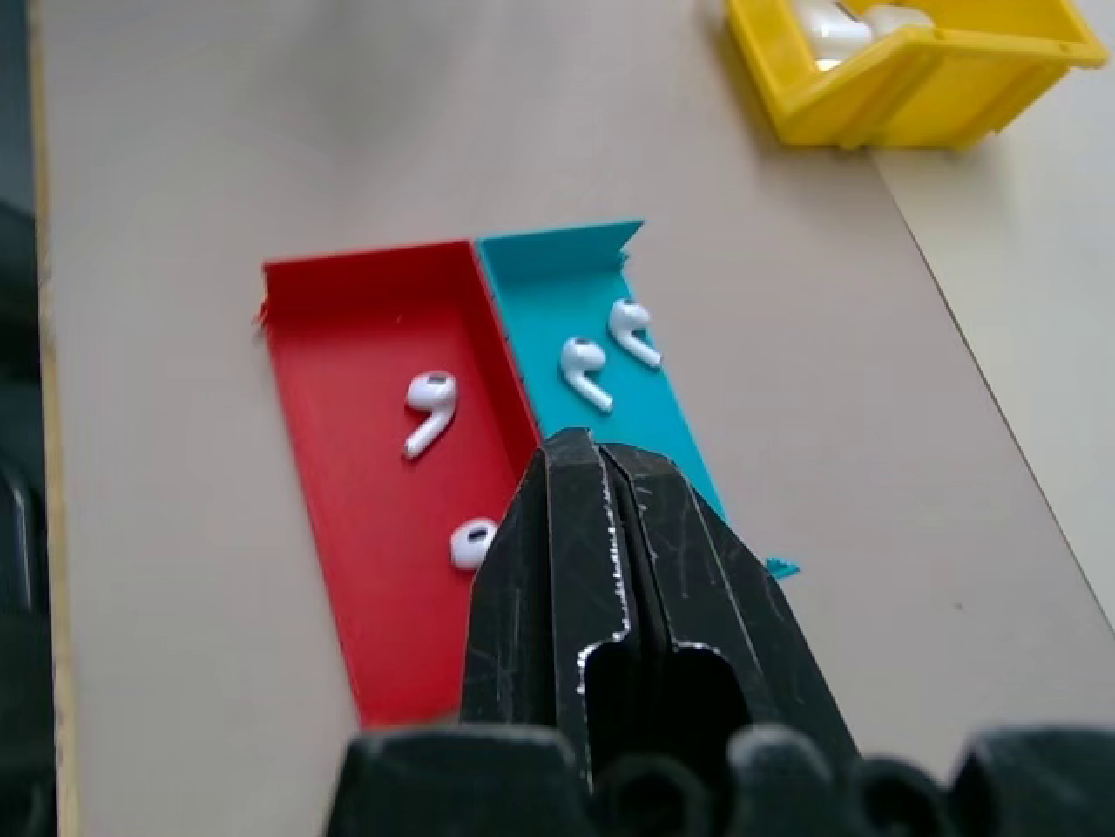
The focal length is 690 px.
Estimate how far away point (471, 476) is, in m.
0.241
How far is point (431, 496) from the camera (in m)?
0.234
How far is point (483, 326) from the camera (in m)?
0.247
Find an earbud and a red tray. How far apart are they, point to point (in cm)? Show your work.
Earbud: pixel (431, 391), depth ~ 23.7 cm
Red tray: pixel (361, 321), depth ~ 24.9 cm
Offset in the image plane ~ 3.8 cm
Depth offset = 24.9 - 23.7 = 1.2 cm
Straight-line distance = sqrt(offset in the image plane**2 + depth offset**2) = sqrt(3.8**2 + 1.2**2) = 4.0 cm
